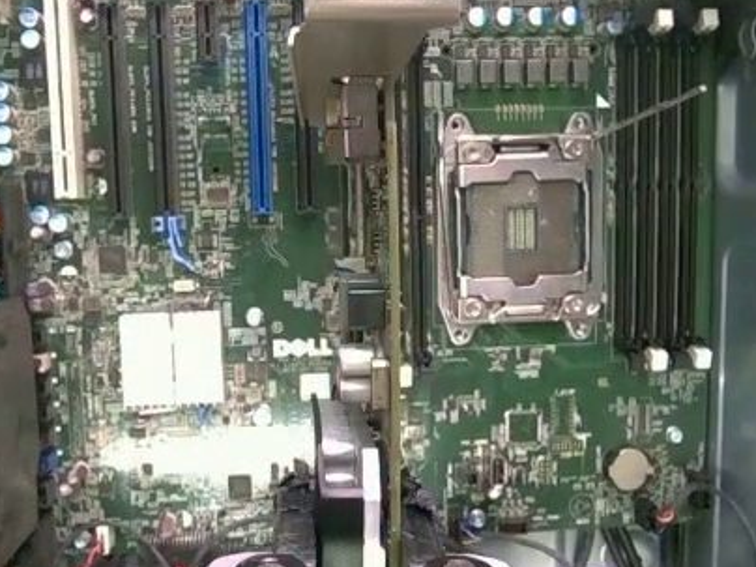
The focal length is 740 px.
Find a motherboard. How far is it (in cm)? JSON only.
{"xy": [208, 259], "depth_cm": 32.6}
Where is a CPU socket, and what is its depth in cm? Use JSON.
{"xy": [519, 240], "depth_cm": 33.0}
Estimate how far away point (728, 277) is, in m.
0.330
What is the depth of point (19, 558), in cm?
29.9
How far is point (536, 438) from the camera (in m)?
0.343
